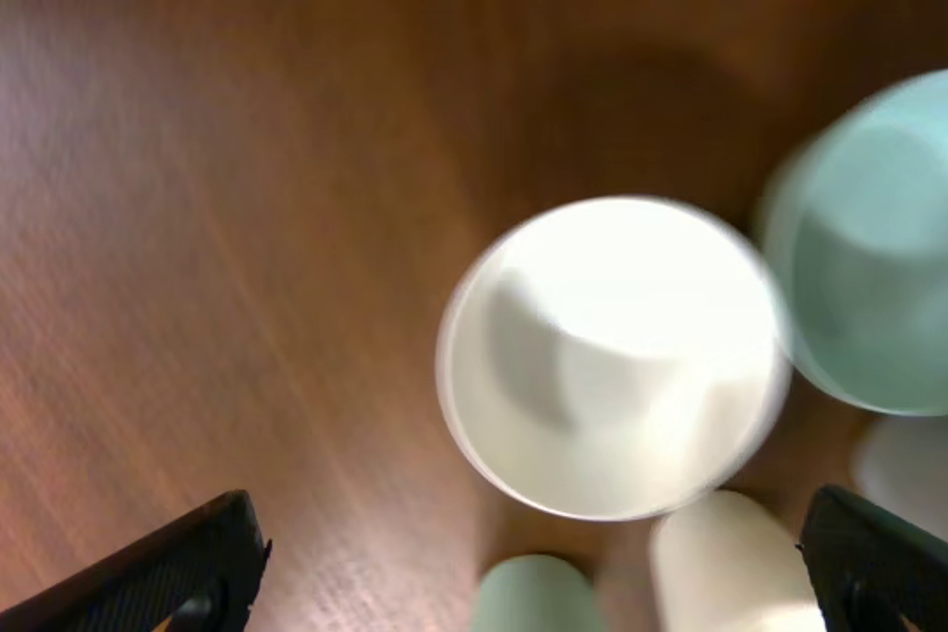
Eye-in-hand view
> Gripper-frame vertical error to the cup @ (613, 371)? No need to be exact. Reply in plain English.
For the arm to point straight at the cup @ (613, 371), its up/down shift in the gripper's own frame is 6 centimeters down.
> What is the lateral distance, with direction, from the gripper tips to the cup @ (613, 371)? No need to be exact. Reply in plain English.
3 centimeters to the right to line up with the cup @ (613, 371).
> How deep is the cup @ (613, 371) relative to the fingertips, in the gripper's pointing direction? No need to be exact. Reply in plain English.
15 centimeters more.
